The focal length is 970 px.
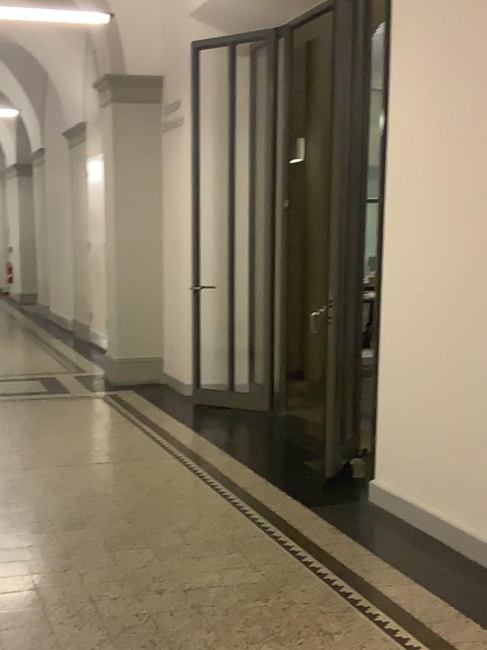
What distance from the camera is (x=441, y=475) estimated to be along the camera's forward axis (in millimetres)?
4855

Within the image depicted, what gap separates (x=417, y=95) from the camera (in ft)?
16.4

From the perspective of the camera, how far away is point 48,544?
458cm

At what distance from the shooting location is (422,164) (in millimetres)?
4966

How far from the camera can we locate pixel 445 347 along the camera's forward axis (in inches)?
189

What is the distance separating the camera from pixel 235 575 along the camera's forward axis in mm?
4235
